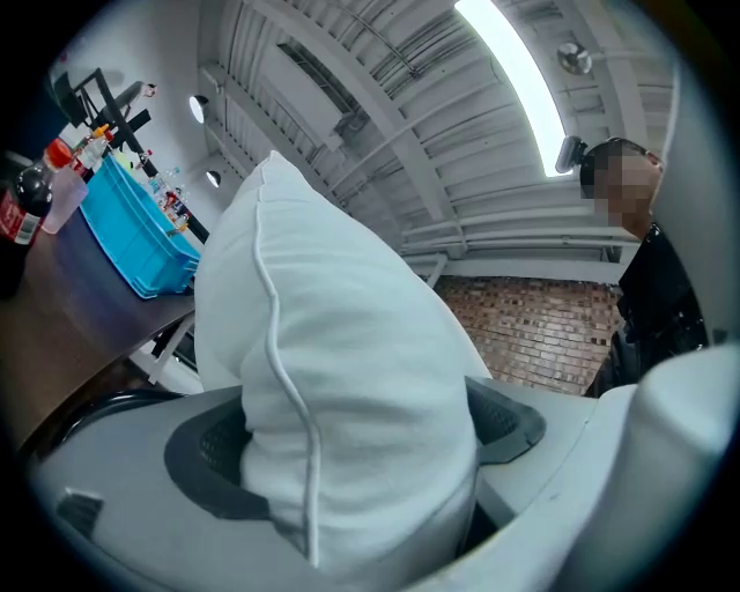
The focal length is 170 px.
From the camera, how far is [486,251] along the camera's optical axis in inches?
75.79

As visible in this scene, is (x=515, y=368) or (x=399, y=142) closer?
(x=515, y=368)

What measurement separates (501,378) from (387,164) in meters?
2.581

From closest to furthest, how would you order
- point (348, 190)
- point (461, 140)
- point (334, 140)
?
point (461, 140), point (334, 140), point (348, 190)

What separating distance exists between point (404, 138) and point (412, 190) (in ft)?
2.533

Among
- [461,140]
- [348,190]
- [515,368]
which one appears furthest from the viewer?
[348,190]

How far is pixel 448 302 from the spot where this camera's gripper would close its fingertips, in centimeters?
186.7

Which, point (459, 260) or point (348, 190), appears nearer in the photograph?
point (459, 260)

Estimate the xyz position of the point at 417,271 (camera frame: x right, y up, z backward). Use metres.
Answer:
(0.691, 0.305, -2.453)

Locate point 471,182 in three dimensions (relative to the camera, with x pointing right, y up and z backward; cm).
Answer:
(110.0, 120.1, -156.0)

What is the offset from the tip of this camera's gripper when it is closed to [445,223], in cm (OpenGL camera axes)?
(81.8, 80.3, -163.9)

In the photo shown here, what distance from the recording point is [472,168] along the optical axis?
4.692 ft

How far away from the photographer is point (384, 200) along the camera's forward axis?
2362 mm

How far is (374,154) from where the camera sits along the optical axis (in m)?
1.525

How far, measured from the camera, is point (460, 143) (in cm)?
130.2

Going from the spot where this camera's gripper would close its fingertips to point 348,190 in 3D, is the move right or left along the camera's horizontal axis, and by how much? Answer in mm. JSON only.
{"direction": "left", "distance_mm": 374}

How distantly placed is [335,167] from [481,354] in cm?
314.4

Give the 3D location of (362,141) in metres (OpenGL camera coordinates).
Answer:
(-0.096, 1.932, -1.827)

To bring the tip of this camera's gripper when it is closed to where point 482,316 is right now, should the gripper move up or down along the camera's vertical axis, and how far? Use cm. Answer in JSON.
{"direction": "down", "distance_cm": 16.6}

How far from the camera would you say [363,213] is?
301.3 centimetres

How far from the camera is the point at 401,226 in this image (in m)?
2.544

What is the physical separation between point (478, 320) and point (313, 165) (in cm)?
343.8

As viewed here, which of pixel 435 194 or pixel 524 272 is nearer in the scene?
pixel 524 272

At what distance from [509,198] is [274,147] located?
3547mm

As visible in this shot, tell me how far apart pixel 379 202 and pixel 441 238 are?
3.329 feet

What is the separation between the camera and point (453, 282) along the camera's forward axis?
191.3cm

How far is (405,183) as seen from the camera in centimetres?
208.1
